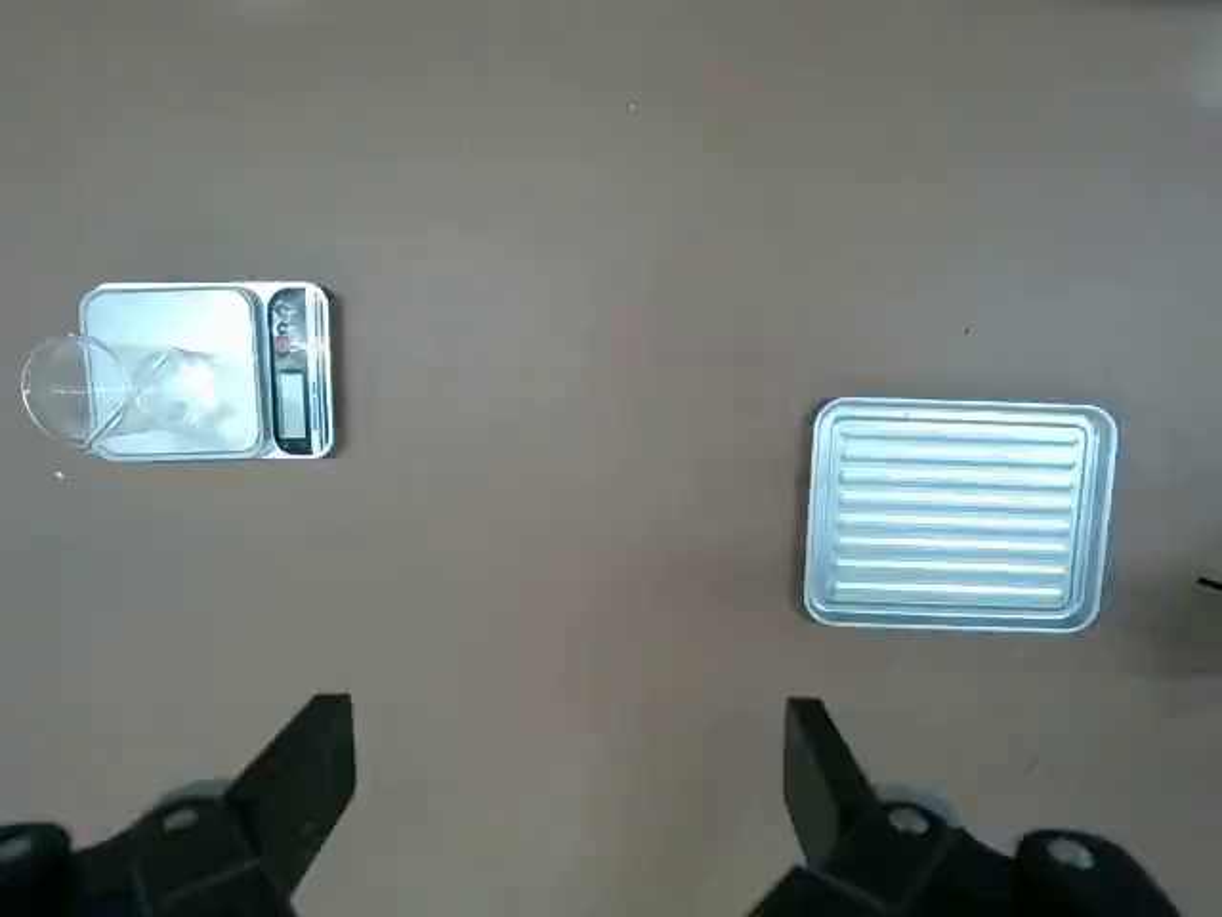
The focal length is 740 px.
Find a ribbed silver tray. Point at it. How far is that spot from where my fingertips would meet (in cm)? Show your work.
Where the fingertips would meet: at (575, 709), depth: about 15.6 cm
Ribbed silver tray: at (961, 514), depth: about 64.0 cm
Ahead = object depth - fingertip depth = 64.0 - 15.6 = 48.4 cm
Right of the fingertips: about 30.9 cm
Down from the fingertips: about -1.1 cm
Straight-line distance = sqrt(ahead^2 + right^2 + down^2) = sqrt(48.4^2 + 30.9^2 + (-1.1)^2) = 57.4 cm
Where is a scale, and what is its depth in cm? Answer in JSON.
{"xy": [260, 333], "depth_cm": 62.0}
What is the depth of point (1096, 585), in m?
0.64
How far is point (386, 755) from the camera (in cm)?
67.7
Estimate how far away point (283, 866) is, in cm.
11.2
